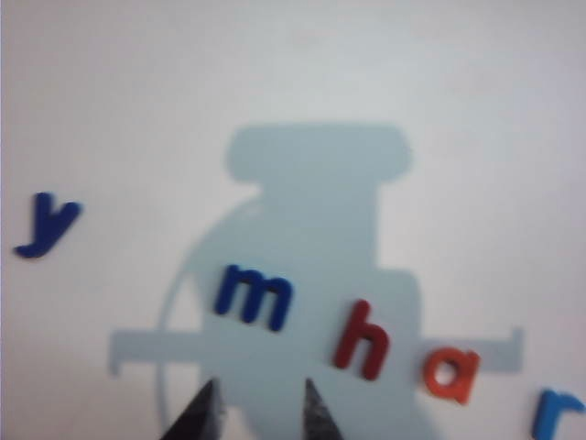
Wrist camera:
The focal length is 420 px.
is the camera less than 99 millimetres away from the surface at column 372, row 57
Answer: No.
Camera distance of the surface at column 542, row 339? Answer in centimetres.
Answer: It's roughly 19 centimetres from the lens.
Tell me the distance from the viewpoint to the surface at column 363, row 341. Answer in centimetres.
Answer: Roughly 19 centimetres.
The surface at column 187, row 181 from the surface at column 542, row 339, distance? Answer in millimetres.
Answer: Just about 177 millimetres.
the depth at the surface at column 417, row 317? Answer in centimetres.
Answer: 19 centimetres from the camera.
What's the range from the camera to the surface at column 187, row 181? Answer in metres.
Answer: 0.20 metres.
